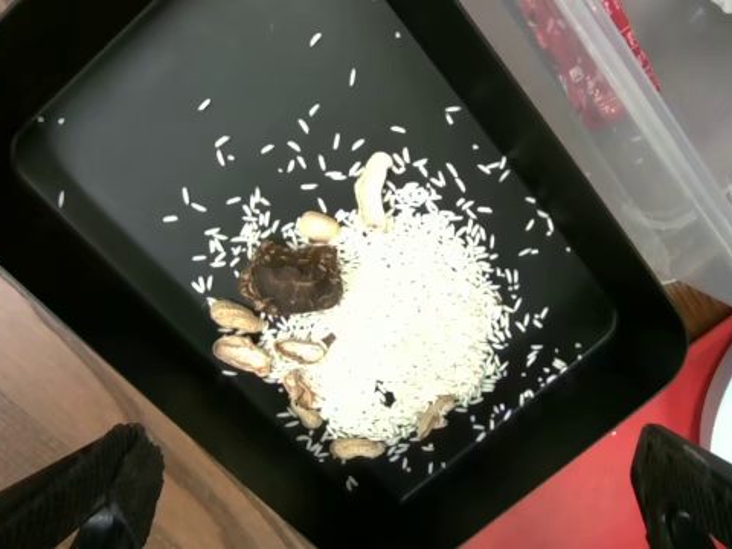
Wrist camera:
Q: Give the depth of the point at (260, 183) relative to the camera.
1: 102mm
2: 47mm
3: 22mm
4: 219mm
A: 4
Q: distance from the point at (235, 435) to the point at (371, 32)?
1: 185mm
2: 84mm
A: 1
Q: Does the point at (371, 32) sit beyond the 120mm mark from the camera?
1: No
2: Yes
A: 2
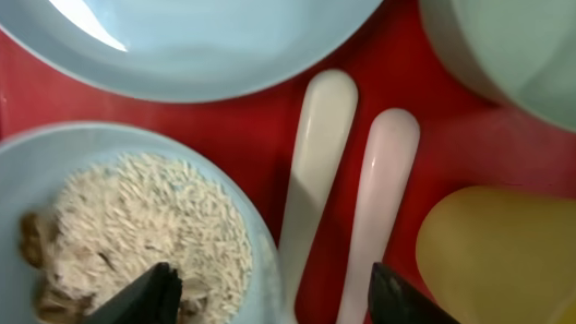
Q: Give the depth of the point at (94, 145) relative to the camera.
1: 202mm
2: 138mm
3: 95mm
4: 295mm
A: 2
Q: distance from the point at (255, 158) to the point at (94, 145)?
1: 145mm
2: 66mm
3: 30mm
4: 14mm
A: 2
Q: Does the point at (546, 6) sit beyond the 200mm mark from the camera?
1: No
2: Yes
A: 1
